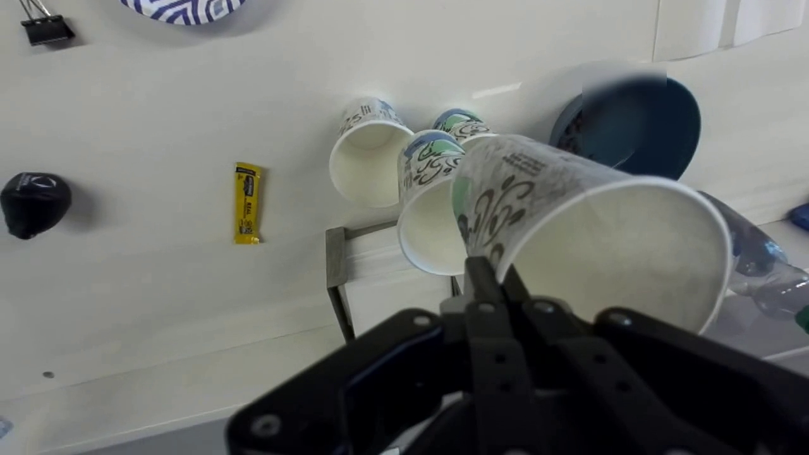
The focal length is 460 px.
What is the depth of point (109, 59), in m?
0.436
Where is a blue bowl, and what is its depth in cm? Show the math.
Location: (627, 125)
Opposite edges: (573, 100), (698, 141)
Span in pixels = sqrt((698 - 573)^2 + (141 - 100)^2) = 132 px
Actual span: about 14.9 cm
Distance = focal length * actual span / span in pixels = 460 * 14.9 / 132 = 51.9 cm
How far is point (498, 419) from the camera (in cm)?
7.9
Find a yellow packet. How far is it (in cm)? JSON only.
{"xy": [248, 172], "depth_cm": 51.7}
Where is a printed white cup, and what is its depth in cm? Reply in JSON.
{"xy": [431, 157], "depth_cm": 35.1}
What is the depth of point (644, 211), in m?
0.184
